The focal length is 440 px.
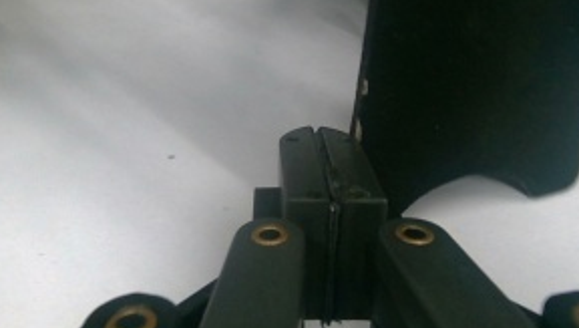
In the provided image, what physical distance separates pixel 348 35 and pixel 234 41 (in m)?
0.04

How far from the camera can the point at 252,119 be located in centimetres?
13.4

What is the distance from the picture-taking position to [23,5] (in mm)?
158

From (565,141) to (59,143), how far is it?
136mm

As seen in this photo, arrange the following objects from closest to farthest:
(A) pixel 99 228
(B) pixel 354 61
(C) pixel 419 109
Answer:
(C) pixel 419 109, (A) pixel 99 228, (B) pixel 354 61

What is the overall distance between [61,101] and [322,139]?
0.305 ft

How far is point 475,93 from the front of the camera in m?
0.10

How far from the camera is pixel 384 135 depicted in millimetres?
88

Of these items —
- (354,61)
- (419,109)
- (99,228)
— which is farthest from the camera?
(354,61)

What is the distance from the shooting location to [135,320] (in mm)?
55

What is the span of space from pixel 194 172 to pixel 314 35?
0.07 meters

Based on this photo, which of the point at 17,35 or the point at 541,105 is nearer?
the point at 541,105

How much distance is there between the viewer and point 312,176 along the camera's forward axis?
79 mm

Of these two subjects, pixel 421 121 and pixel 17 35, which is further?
pixel 17 35

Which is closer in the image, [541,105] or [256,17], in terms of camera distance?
[541,105]

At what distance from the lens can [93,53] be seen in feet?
0.48

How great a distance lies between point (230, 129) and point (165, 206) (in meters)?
0.03

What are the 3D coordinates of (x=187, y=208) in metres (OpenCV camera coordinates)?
(-0.028, 0.012, 0.120)

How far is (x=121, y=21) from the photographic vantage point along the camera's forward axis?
0.507 ft

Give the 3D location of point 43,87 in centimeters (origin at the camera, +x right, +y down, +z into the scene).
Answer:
(-8.0, -2.5, 13.9)

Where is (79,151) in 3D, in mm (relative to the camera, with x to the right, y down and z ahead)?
(-62, -4, 127)

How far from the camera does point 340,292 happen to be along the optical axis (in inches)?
3.02

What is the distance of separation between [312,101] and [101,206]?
0.228 feet
